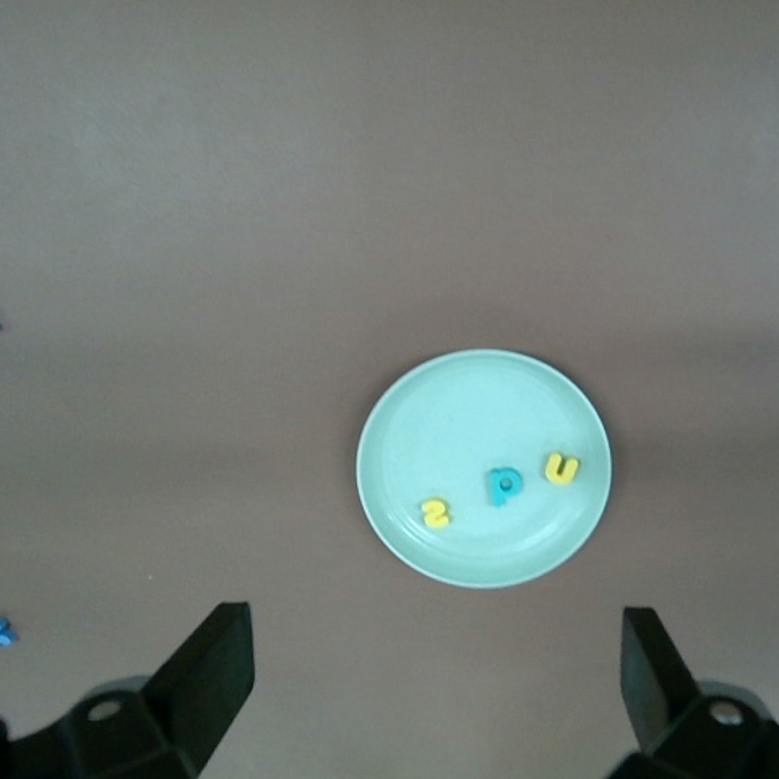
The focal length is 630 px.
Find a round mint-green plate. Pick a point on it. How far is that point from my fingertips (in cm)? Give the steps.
Where the fingertips would meet: at (443, 620), depth ≈ 16.4 cm
Round mint-green plate: at (468, 414), depth ≈ 49.7 cm
Ahead = object depth − fingertip depth = 49.7 − 16.4 = 33.3 cm
Right of the fingertips ≈ -0.2 cm
Down from the fingertips ≈ -4.2 cm
Total distance = √(ahead² + right² + down²) = √(33.3² + (-0.2)² + (-4.2)²) = 33.6 cm
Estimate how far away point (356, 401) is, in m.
0.499
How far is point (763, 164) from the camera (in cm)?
45.3
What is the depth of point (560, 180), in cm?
45.6
